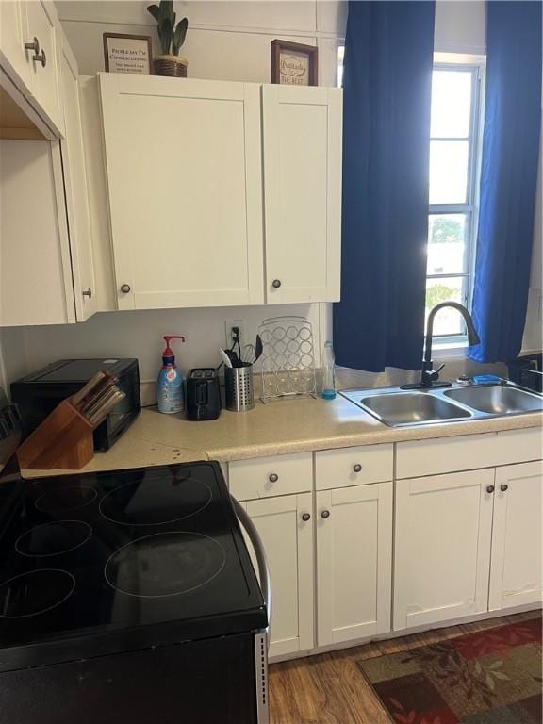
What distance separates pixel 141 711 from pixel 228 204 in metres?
1.51

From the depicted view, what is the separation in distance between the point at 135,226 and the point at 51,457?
0.81m

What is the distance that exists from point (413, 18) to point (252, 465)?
1939 millimetres

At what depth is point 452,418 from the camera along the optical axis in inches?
85.7

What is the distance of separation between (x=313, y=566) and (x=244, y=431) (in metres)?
0.55

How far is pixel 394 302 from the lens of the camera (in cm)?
235

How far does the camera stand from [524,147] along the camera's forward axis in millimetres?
2379

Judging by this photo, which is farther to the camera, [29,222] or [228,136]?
[228,136]

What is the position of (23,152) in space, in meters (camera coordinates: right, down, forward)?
(-0.68, -0.57, 1.41)

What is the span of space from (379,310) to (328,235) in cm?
48

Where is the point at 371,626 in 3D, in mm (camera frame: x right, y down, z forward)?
(382, 1005, 1966)

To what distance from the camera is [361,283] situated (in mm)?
2258

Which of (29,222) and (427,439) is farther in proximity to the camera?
(427,439)

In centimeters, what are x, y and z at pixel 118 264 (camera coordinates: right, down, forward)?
(-53, -34, 178)

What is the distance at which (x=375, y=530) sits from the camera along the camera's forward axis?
1.90 meters

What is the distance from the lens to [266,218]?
6.18ft

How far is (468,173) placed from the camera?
2.55 m

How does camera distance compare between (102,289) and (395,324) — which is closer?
(102,289)

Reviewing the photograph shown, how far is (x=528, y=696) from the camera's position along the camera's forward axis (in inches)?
70.3

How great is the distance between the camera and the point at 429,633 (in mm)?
2090

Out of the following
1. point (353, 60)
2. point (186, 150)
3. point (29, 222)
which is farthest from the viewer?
point (353, 60)

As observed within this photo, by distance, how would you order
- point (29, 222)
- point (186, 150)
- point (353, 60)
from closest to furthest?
point (29, 222) < point (186, 150) < point (353, 60)

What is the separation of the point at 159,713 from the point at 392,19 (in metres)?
2.47
